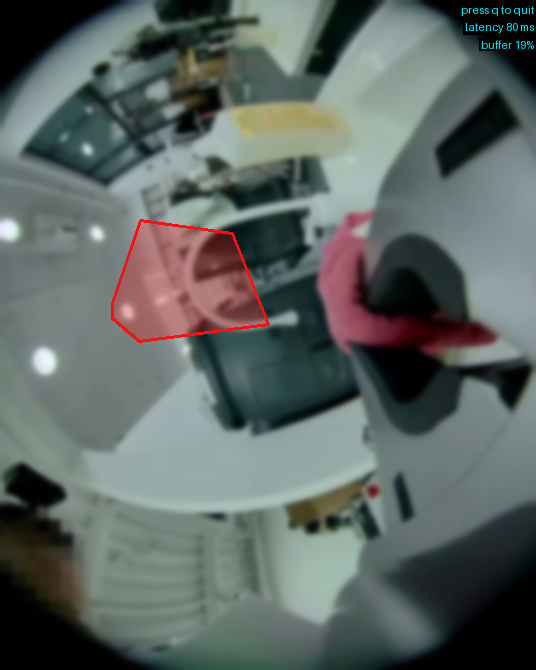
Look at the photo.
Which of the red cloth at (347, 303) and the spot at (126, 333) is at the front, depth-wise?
That's the red cloth at (347, 303).
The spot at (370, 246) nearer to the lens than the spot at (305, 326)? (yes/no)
yes
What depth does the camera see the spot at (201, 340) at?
I'd say 59.8 cm.
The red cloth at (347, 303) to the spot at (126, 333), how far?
They're about 599.4 cm apart.
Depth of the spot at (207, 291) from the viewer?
Roughly 504.7 cm.
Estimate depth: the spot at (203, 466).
50.9 cm.
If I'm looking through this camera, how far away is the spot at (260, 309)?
It's about 61.9 cm away.
